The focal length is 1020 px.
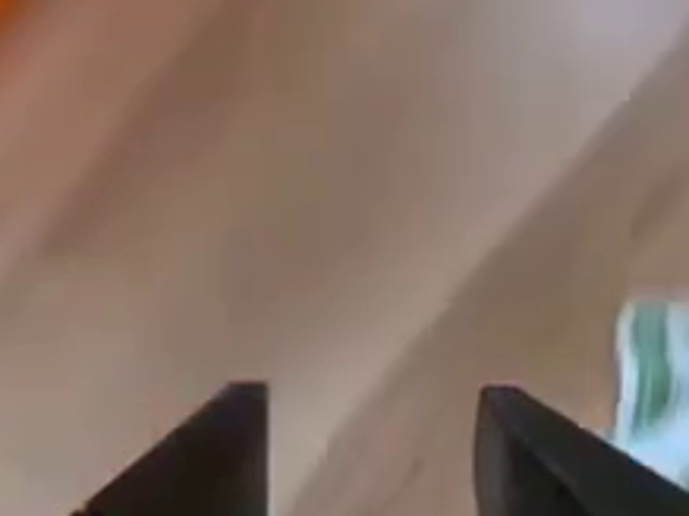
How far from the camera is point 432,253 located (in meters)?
0.204

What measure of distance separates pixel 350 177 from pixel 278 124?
0.018 m

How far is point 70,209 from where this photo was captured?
0.648 feet

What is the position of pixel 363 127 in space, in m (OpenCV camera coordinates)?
(0.003, -0.025, 0.200)

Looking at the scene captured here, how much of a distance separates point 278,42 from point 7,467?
100 millimetres

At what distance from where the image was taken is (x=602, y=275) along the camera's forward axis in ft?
0.677

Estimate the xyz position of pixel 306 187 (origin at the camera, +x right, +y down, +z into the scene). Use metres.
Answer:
(-0.008, -0.014, 0.201)

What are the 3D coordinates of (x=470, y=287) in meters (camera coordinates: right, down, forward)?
(0.025, 0.006, 0.205)

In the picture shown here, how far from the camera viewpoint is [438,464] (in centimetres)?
20.8

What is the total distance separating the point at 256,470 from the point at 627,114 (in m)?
0.140

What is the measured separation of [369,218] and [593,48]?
0.179 ft

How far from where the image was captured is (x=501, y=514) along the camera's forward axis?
0.315 ft

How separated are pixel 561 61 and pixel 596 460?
5.08 inches

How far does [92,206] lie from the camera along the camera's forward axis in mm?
198

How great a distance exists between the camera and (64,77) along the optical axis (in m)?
0.195

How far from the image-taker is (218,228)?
0.656ft

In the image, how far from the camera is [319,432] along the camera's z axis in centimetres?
20.5

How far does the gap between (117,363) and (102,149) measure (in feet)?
0.139
